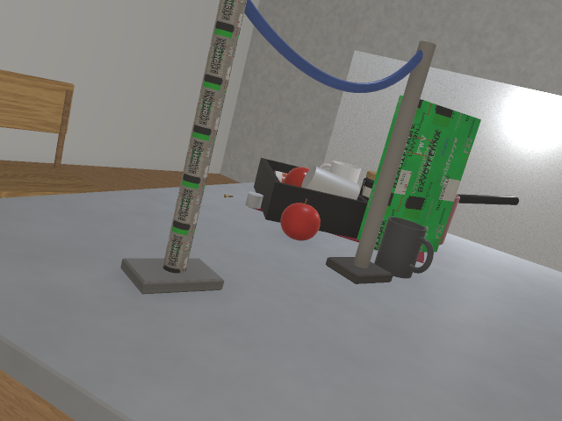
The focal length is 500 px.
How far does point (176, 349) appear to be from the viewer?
17.67 inches

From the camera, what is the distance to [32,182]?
2.06 m

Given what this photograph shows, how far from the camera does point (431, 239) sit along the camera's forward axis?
3.390 feet

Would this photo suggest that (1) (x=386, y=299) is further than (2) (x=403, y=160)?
No

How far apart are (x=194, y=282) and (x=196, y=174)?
12.3 centimetres

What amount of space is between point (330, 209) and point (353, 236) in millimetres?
76

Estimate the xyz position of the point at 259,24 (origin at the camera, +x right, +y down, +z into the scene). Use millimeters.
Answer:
(-23, -200, 539)

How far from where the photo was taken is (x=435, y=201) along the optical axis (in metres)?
1.00

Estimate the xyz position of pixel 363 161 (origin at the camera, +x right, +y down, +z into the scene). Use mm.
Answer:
(276, -162, 1647)

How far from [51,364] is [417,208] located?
744 mm

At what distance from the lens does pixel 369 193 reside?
1.07 metres

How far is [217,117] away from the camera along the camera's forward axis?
0.54m

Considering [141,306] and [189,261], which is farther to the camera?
[189,261]

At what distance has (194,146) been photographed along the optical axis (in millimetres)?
542

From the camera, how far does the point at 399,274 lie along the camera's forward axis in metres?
0.82

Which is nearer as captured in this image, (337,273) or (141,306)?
(141,306)

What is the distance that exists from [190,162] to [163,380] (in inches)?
9.28
